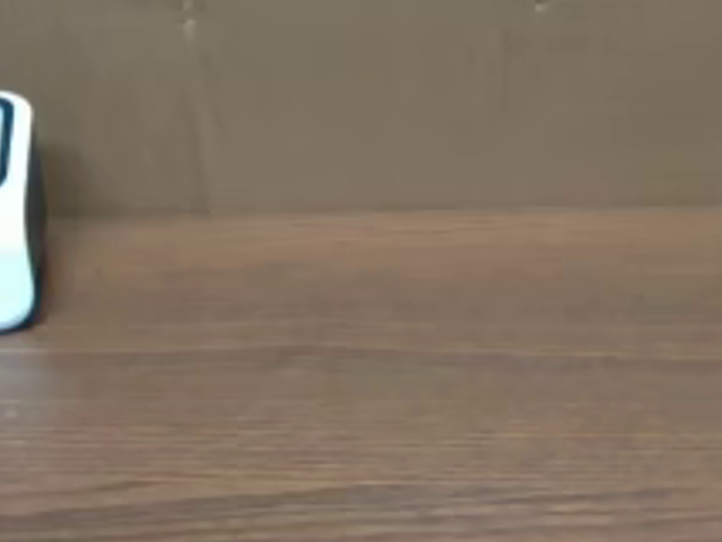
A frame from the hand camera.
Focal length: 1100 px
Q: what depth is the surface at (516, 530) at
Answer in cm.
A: 38 cm.
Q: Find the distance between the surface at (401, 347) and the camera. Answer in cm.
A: 50 cm.
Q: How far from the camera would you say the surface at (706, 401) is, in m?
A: 0.45 m.
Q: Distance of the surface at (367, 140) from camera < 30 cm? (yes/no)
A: No.
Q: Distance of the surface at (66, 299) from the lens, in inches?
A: 22 in.
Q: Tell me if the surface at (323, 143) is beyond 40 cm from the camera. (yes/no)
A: Yes.
